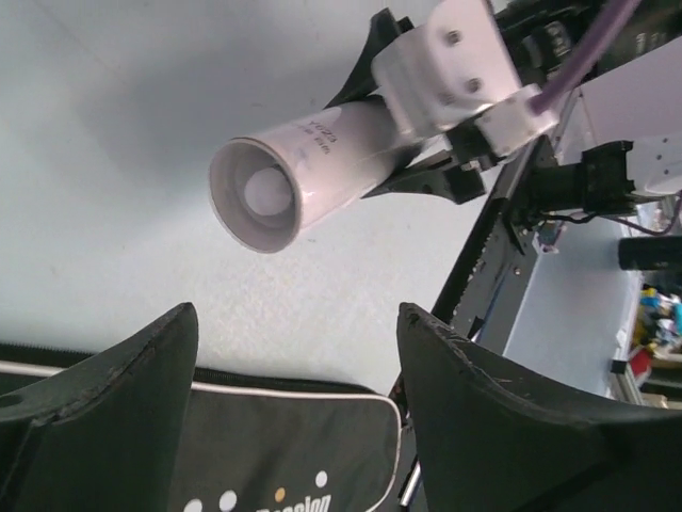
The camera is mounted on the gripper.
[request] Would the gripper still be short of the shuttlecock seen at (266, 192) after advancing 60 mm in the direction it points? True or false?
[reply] true
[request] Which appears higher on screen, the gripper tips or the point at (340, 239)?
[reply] the point at (340, 239)
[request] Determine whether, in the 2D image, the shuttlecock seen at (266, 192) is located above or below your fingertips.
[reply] above
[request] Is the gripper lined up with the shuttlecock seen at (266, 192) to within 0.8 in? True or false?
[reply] false
